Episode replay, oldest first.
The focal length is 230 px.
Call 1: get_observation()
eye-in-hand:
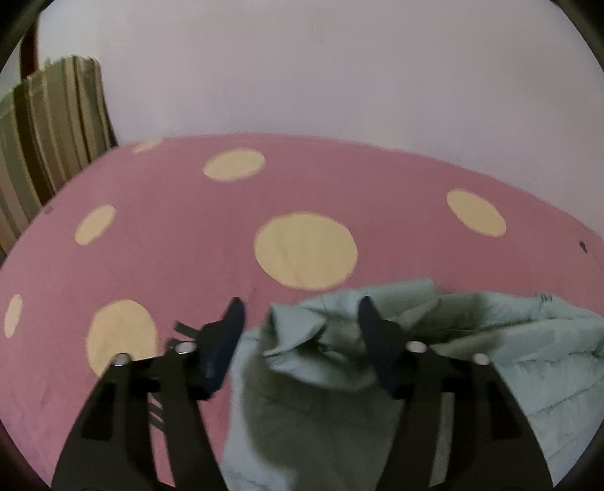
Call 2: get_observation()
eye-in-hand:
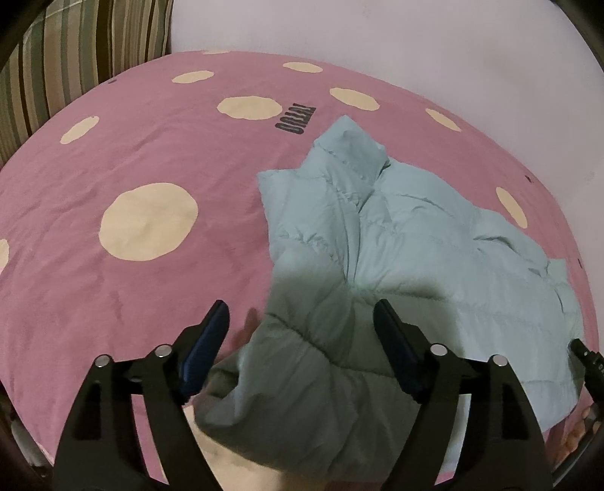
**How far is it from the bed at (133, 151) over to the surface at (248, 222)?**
~203 millimetres

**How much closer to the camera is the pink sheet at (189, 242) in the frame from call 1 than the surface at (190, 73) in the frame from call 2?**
164 millimetres

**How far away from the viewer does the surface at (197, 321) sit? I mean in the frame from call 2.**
~137 millimetres

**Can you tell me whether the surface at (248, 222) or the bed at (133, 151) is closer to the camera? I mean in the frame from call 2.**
the surface at (248, 222)

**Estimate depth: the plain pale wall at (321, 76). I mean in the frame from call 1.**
~360 millimetres

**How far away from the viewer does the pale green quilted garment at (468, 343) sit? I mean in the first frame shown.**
~138 millimetres

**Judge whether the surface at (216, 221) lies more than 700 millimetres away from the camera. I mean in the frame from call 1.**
no

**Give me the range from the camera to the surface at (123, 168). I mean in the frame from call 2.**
~203 millimetres

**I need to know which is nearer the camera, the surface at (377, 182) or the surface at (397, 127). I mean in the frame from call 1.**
the surface at (377, 182)

